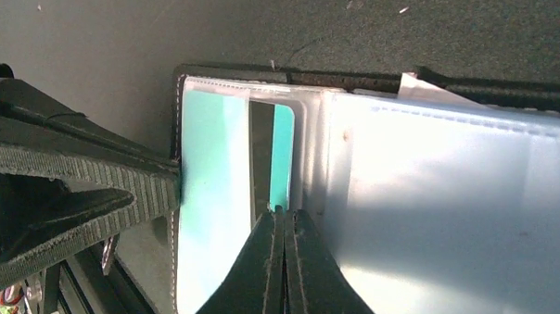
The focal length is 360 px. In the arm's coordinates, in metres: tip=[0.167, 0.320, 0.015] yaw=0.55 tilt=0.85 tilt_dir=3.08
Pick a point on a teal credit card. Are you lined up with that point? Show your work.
Teal credit card: at (236, 140)
Where the gripper would land if lowered straight down: (284, 230)
Offset right in the picture ≈ -0.021 m
Offset up in the picture ≈ 0.023 m
Picture right, in the arm's axes = (cos(yaw), sin(yaw)) = (cos(0.55), sin(0.55)) = (0.853, 0.523)
Picture up, in the arm's axes = (-sin(yaw), cos(yaw)) = (-0.523, 0.853)
Move = offset right * picture right + offset up * picture up = -0.021 * (0.853, 0.523) + 0.023 * (-0.523, 0.853) = (-0.030, 0.009) m
New position = tip + move = (0.167, 0.320) + (-0.030, 0.009) = (0.137, 0.329) m
Distance to move = sqrt((-0.030)^2 + 0.009^2) = 0.031 m
Lined up (within 0.02 m)? 0.031 >= 0.02, so no
